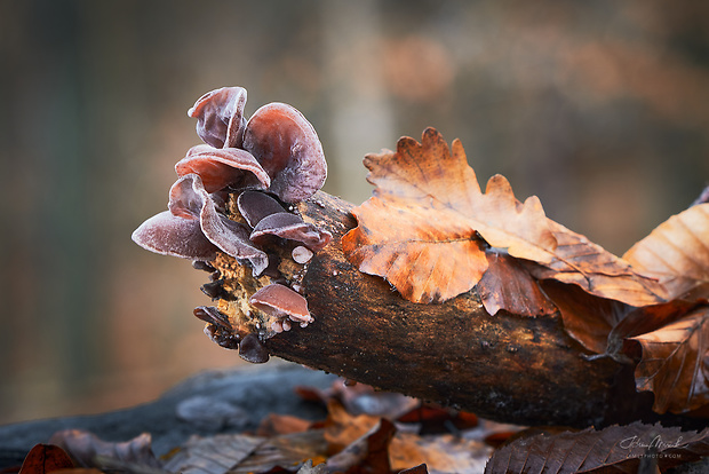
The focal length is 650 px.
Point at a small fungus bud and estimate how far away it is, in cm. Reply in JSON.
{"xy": [291, 230], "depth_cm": 20.9}
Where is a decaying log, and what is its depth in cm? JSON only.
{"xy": [431, 340], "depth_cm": 24.4}
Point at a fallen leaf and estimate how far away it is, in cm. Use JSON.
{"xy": [463, 224], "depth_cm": 25.5}
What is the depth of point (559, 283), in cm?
25.9
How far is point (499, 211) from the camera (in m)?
0.269
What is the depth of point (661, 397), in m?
0.250
